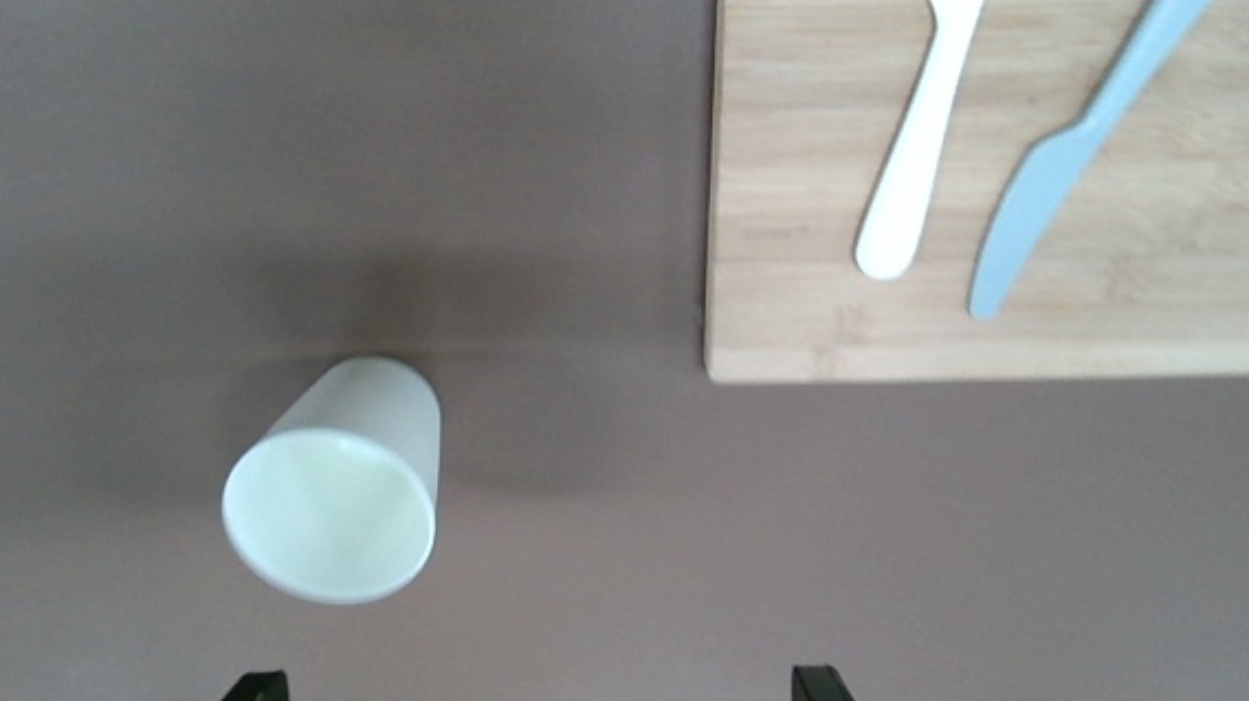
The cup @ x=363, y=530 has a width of 7.6 cm.
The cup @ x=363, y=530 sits 35.1 cm from the camera.
